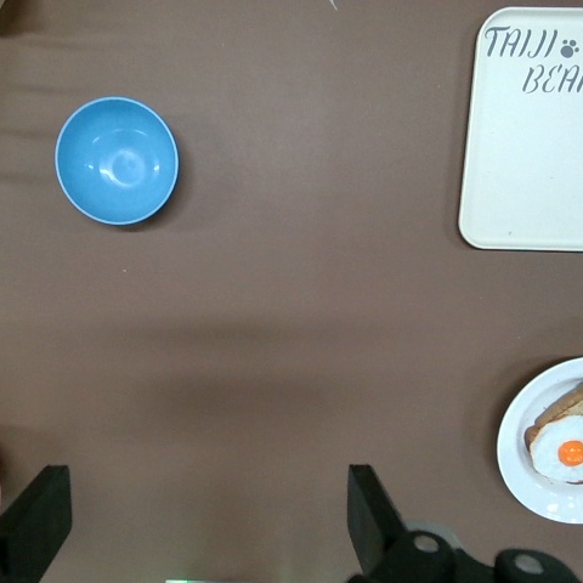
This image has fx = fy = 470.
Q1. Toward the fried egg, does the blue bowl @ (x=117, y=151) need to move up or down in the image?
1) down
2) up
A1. 1

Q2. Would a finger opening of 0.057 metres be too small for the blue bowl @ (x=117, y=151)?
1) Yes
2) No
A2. 1

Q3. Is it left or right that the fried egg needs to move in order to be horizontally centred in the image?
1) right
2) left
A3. 2

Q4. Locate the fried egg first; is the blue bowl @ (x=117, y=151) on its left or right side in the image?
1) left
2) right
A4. 1

